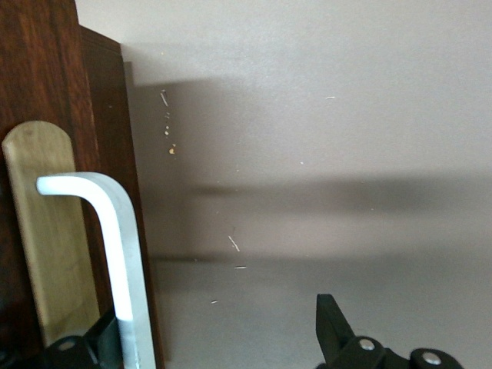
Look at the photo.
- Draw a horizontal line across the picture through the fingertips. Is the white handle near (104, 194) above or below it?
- Above.
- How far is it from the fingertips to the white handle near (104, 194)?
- Roughly 90 mm.
